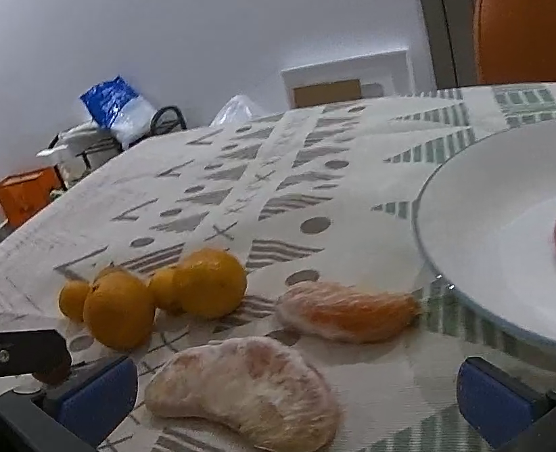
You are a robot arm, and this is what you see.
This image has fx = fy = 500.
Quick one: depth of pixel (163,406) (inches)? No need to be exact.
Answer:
8
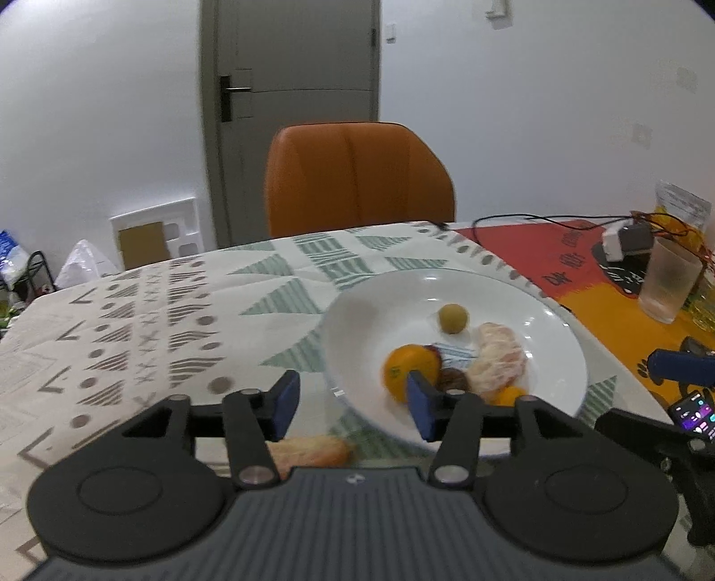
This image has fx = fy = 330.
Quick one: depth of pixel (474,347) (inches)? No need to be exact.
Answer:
11
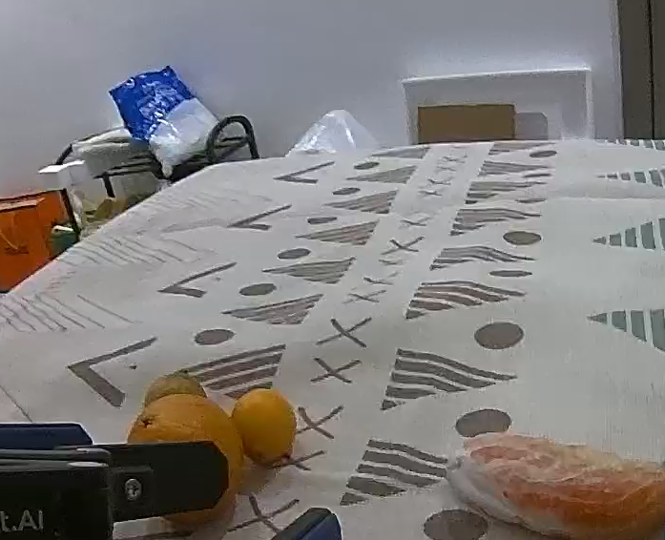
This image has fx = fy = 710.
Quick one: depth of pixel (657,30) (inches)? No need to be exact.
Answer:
57
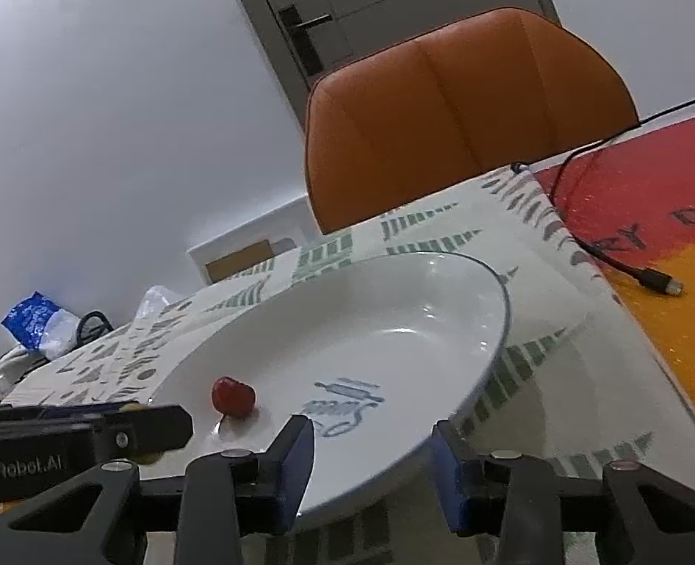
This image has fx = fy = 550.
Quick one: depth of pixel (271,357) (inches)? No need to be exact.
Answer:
13
